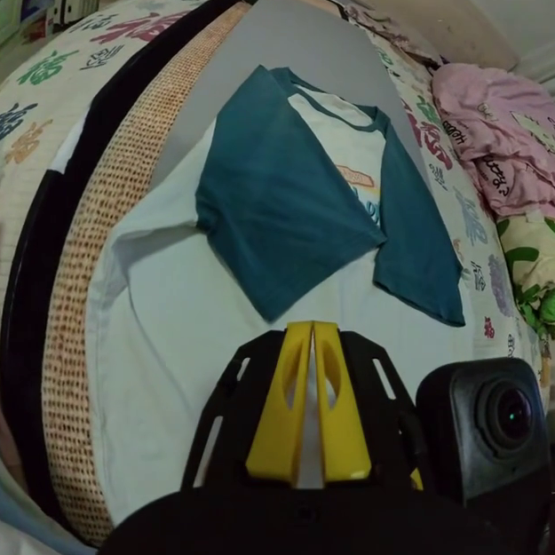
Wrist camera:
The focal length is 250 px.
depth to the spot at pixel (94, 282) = 16.4cm
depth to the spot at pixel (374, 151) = 34.6cm
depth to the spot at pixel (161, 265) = 19.5cm
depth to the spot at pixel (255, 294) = 21.2cm
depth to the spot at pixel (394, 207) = 31.7cm
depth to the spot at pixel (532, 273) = 43.9cm
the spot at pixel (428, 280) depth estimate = 30.1cm
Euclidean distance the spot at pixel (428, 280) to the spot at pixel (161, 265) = 32.0cm
